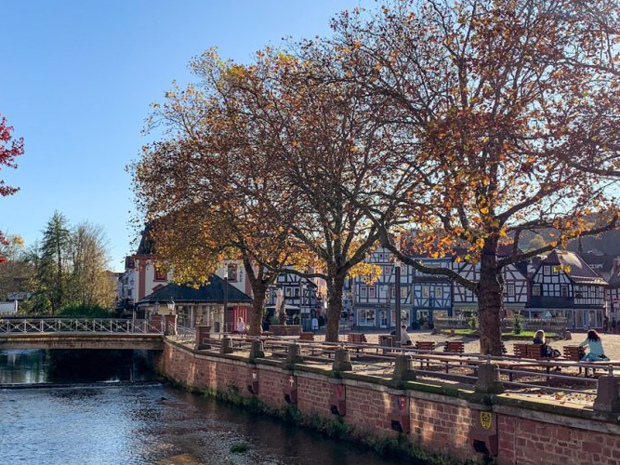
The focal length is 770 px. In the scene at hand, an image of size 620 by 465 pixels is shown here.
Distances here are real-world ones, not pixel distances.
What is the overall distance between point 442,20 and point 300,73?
5.37 m

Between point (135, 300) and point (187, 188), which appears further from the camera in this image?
point (135, 300)

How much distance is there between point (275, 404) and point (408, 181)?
8574 mm

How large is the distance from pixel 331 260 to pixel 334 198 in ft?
16.4

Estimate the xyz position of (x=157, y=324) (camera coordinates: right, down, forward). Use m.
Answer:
(-8.50, 5.11, 43.16)

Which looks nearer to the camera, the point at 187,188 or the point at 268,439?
the point at 268,439

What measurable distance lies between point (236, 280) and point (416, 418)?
46486 millimetres

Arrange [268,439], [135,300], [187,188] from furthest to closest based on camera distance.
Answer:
[135,300], [187,188], [268,439]

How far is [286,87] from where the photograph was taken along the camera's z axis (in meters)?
27.9

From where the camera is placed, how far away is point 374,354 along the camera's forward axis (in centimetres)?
2094

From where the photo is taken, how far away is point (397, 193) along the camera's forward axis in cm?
2590

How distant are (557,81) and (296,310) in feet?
187

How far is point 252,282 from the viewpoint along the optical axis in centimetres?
3699

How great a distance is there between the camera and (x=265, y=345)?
106 feet

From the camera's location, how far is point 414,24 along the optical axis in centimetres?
2082

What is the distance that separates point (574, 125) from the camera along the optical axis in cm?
1581

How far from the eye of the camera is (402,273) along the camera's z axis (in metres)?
76.0

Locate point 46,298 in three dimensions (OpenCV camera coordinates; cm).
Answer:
(-2377, 601, 6987)

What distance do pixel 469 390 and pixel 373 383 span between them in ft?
12.3

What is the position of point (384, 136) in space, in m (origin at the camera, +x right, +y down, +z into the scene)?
(2.44, -3.16, 25.43)

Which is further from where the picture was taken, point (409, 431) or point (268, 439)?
point (268, 439)

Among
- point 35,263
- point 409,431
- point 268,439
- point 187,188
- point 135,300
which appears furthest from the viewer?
point 35,263

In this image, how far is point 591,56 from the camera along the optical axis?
15595mm
